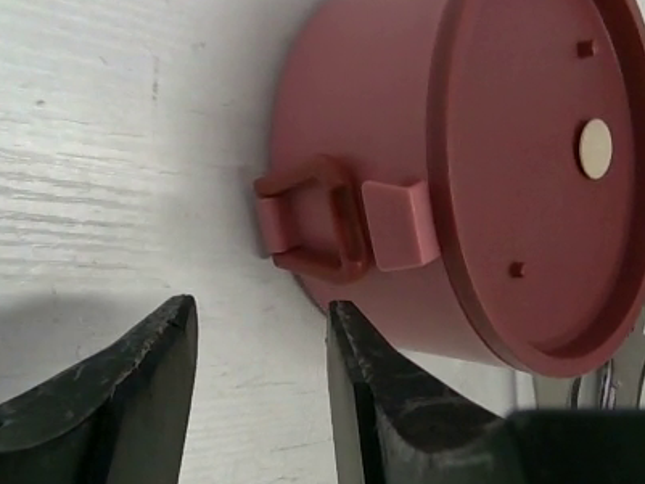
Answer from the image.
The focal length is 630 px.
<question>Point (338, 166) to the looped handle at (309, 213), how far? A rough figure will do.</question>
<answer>Straight line: 0.02 m.</answer>
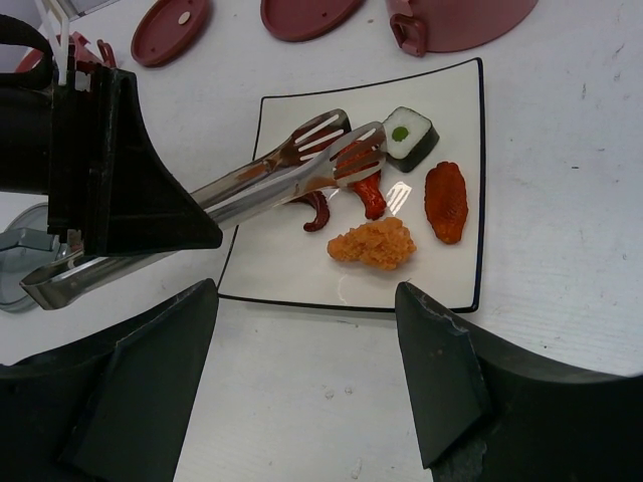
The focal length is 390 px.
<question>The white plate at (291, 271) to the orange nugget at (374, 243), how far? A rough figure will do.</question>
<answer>Straight line: 0.09 m.</answer>
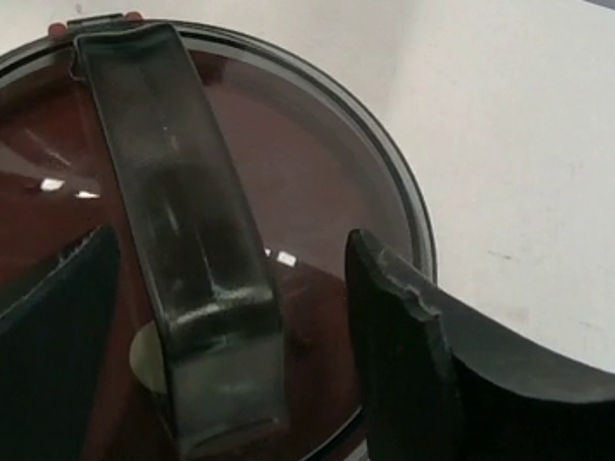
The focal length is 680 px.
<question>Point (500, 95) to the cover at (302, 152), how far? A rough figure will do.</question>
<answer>Straight line: 0.27 m.</answer>
